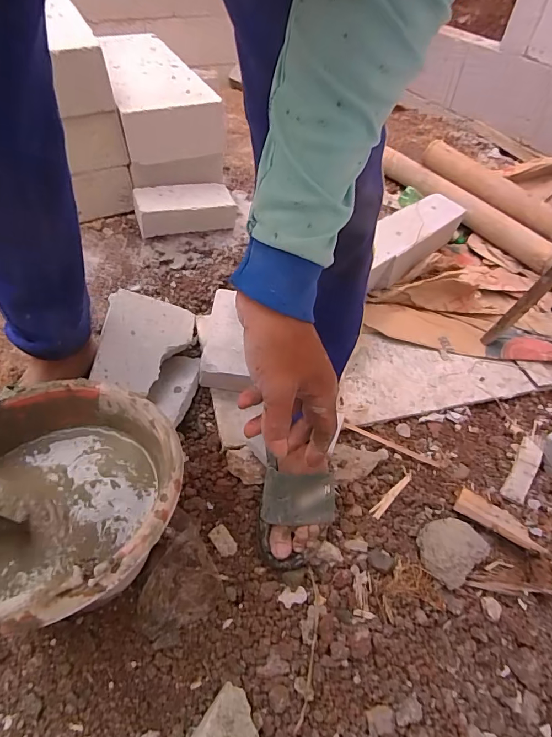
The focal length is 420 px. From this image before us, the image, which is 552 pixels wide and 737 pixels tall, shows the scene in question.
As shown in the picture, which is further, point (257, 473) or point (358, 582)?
point (257, 473)

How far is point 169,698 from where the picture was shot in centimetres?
47.3

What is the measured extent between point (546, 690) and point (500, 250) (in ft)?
2.994

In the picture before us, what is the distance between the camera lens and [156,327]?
70.4 cm

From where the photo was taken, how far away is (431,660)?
1.719ft

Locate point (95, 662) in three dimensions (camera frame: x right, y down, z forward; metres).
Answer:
(-0.215, 0.351, 0.489)

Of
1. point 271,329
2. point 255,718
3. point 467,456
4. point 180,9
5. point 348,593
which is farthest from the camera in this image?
point 180,9

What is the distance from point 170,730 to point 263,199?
554mm

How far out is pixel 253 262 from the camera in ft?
0.955

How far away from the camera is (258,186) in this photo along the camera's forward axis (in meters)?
0.291

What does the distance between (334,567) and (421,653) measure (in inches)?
5.64

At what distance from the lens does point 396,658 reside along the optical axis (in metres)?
0.517

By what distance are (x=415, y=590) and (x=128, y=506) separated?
1.310ft

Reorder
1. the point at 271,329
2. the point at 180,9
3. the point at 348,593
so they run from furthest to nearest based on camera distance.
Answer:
the point at 180,9 > the point at 348,593 > the point at 271,329

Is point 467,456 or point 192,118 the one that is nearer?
point 467,456

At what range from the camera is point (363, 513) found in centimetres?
64.8

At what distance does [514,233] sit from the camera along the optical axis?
104.8 centimetres

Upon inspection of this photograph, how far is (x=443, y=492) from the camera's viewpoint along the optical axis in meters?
0.679

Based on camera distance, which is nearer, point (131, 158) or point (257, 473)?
point (257, 473)

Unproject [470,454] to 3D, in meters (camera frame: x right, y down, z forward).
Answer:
(0.342, 0.152, 0.735)

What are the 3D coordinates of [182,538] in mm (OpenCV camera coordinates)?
(-132, 239, 582)

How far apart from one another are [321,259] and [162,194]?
68.0 cm

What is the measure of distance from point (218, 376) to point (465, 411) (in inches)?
18.29
